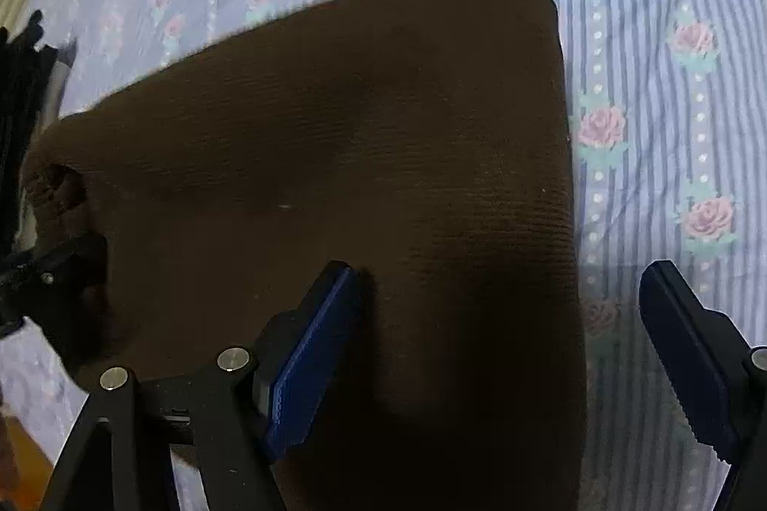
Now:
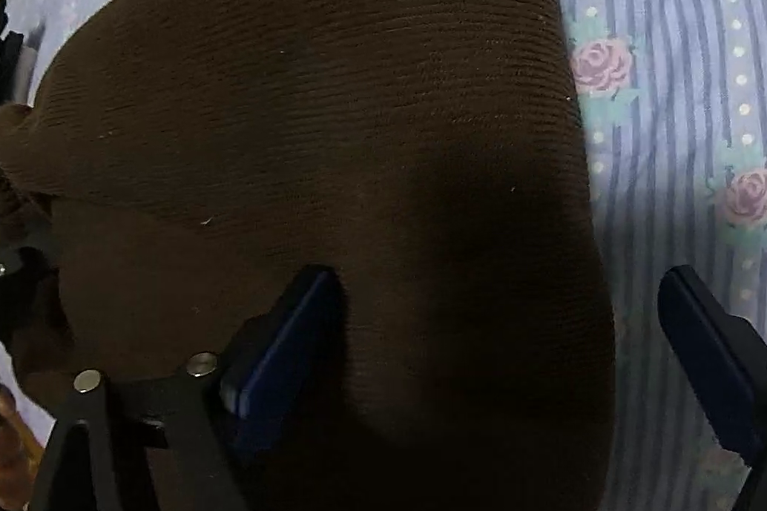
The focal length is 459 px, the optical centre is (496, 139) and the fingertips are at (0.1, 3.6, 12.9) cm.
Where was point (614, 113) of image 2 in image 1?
[611, 159]
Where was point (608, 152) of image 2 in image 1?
[605, 186]
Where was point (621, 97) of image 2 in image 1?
[616, 148]
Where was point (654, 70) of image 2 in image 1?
[640, 129]
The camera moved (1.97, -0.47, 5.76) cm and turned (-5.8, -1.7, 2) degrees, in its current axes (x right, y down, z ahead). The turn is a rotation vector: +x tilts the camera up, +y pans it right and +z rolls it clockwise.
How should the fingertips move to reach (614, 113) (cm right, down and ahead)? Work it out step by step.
Same point in image 1: (611, 159)
Lens distortion: small
With the camera's turn undone = (611, 159) rotated by (5.8, 1.7, -2) degrees = (626, 108)
Disparity in x = 626 - 614 = 12 px
Pixels from centre = 626 - 496 = 130 px
Depth = (focal length * move right - pixels from centre * move ahead) / disparity = (459 * 1.97 - 130 * 5.76) / 12 = (904.23 - 748.8) / 12 = 155.43 / 12 = 13.0 cm
Right of the camera = (x - centre x) * depth / focal length = (614 - 496) * 13.0 / 459 = 3.3 cm
Down from the camera = (y - centre y) * depth / focal length = (113 - 139) * 13.0 / 459 = -0.7 cm
From the fingertips = (right, down, depth) - fingertips = (3.3, -0.7, 13.0) - (0.1, 3.6, 12.9) = (3.2, -4.3, 0.1) cm
Would closing now pinch that exact spot? no
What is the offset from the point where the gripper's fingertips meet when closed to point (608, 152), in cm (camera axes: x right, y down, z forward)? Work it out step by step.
Same point in image 1: (605, 186)
Lens distortion: too large to triangulate
Depth by eye ~ 13.5 cm
Right of the camera = (x - centre x) * depth / focal length = (608 - 496) * 13.5 / 459 = 3.3 cm
Down from the camera = (y - centre y) * depth / focal length = (152 - 139) * 13.5 / 459 = 0.4 cm
From the fingertips = (right, down, depth) - fingertips = (3.3, 0.4, 13.5) - (0.1, 3.6, 12.9) = (3.2, -3.2, 0.6) cm
Would closing now pinch that exact spot? no
